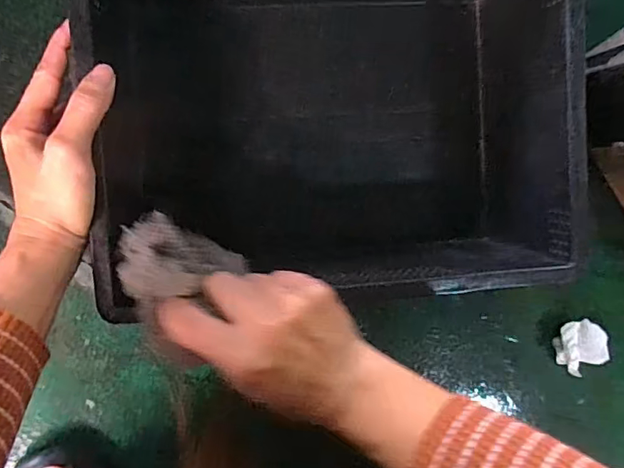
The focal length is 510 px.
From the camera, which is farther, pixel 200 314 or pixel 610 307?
pixel 610 307

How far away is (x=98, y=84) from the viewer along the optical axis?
286 mm

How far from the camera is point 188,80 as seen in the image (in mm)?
399

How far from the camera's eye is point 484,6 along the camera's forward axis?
1.434 ft

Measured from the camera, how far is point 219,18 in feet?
1.275

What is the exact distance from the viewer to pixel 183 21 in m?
0.381

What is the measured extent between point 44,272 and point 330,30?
28.6 centimetres

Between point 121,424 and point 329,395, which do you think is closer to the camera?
point 329,395

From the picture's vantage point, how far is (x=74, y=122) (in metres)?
0.280

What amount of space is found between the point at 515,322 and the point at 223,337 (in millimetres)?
334

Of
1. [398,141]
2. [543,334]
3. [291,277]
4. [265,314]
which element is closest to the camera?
[265,314]

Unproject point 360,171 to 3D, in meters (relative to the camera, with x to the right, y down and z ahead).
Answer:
(0.044, -0.057, 0.456)

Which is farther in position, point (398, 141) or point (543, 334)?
point (543, 334)

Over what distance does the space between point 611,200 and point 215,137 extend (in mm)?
371

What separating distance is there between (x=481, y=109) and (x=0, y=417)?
1.390 ft

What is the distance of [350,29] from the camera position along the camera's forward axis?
0.418 metres

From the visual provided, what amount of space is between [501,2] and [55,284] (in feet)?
1.300

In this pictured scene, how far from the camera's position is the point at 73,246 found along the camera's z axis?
0.294 meters

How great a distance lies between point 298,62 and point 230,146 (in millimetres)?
91

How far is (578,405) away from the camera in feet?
1.661

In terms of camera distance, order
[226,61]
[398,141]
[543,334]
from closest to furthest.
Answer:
[226,61]
[398,141]
[543,334]

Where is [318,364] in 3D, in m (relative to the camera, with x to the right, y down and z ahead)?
(0.003, 0.071, 0.279)

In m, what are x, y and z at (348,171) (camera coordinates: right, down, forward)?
(0.032, -0.056, 0.453)
